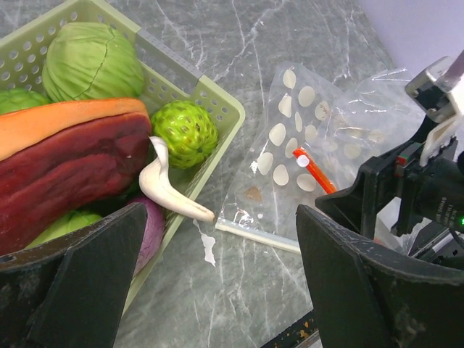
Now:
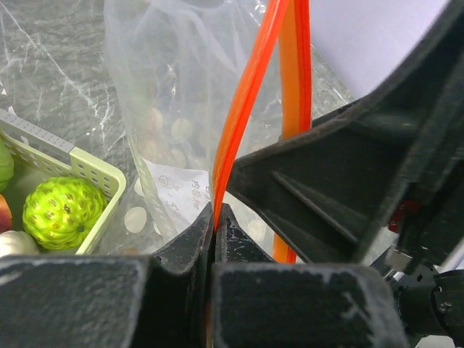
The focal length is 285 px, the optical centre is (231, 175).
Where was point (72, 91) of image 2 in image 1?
[171, 31]
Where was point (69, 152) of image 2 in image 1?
[199, 78]
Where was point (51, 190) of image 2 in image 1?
[185, 108]
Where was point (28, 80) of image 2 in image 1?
[134, 13]
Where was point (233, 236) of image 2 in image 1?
on the gripper
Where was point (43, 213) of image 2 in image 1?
[179, 127]
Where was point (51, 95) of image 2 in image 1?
[154, 31]
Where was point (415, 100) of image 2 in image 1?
out of view
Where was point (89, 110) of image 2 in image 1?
[186, 52]
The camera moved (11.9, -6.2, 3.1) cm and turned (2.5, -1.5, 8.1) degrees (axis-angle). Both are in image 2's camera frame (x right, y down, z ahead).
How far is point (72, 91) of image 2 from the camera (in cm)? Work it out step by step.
Match in image 1: (171, 31)
Lens distortion: small
With the camera's turn undone = (171, 31) rotated by (-2.5, 1.5, -8.1) degrees = (162, 56)
Parallax in x = 162 - 72 = 90 px
Pixels from centre = 162 - 231 = -69 px
Depth = (focal length × move right - pixels from centre × move ahead) / parallax = (285 × 11.9 - (-69) × 3.1) / 90 = (3391.5 - (-213.9)) / 90 = 3605.4 / 90 = 40.1 cm
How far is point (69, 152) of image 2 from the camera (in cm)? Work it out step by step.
Match in image 1: (199, 78)
Lens distortion: small
With the camera's turn undone = (199, 78) rotated by (-2.5, 1.5, -8.1) degrees = (195, 97)
Parallax in x = 195 - 69 = 126 px
Pixels from centre = 195 - 231 = -36 px
Depth = (focal length × move right - pixels from centre × move ahead) / parallax = (285 × 11.9 - (-36) × 3.1) / 126 = (3391.5 - (-111.6)) / 126 = 3503.1 / 126 = 27.8 cm
